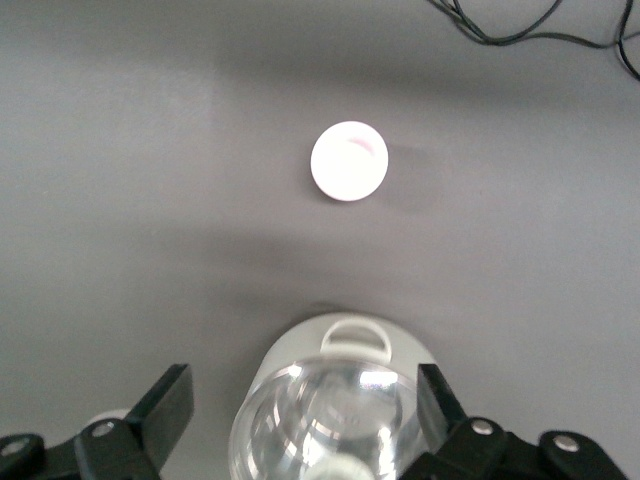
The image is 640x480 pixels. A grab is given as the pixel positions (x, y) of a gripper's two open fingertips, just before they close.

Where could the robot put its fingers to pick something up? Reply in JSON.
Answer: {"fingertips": [[350, 121], [361, 200]]}

